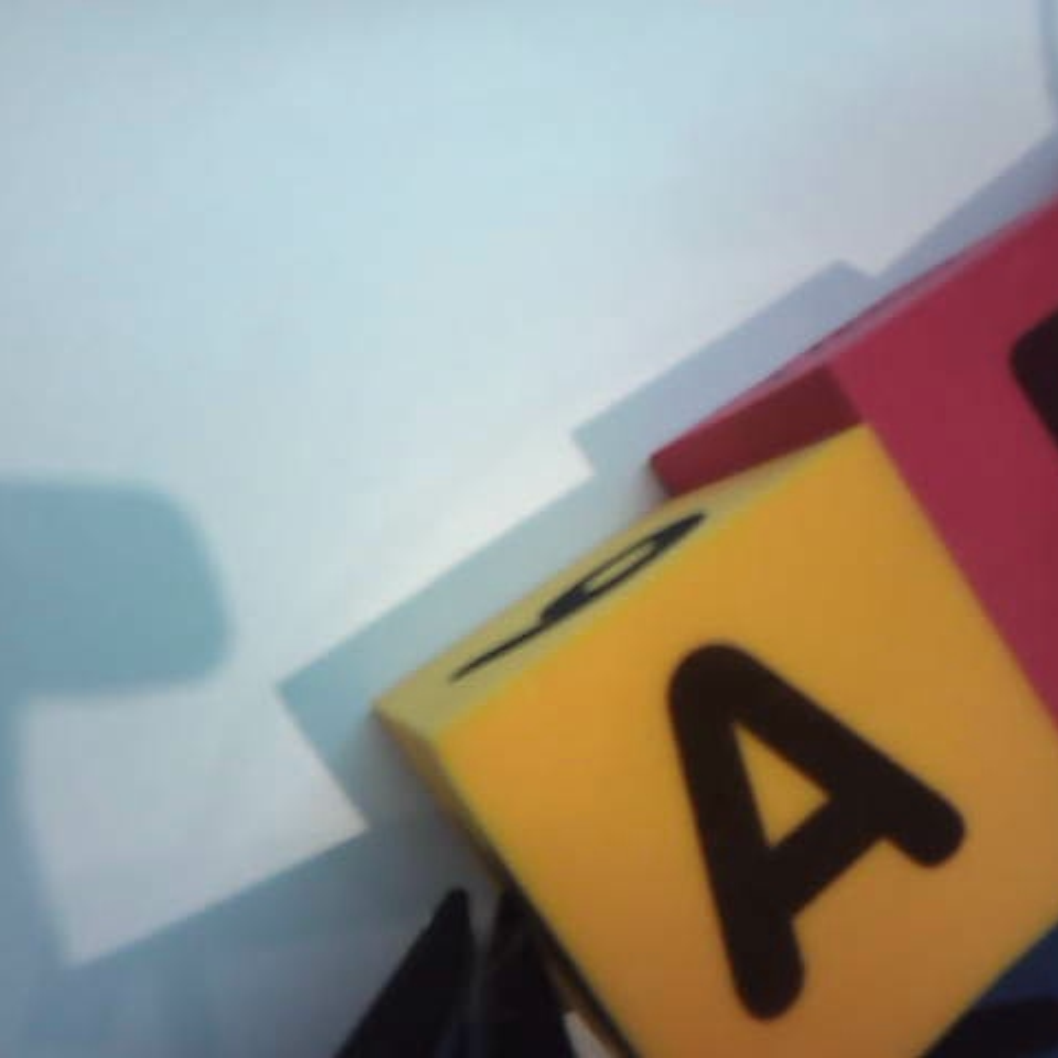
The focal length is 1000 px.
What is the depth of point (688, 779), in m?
0.082
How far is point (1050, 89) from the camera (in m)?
0.167
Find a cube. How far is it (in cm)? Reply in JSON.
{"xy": [757, 754], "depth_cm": 8.4}
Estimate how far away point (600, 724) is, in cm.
8.1
